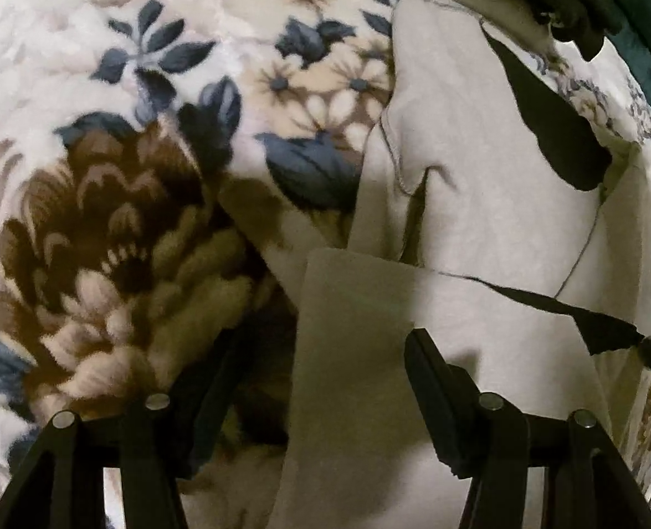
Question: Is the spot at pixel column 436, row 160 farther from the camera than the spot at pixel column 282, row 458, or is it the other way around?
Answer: The spot at pixel column 436, row 160

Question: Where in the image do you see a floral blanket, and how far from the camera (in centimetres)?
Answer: column 97, row 147, 11 centimeters

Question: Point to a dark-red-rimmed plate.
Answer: Can't see any dark-red-rimmed plate

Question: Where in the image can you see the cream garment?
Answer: column 474, row 180

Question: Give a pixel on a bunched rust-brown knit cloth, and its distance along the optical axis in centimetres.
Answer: Not in frame

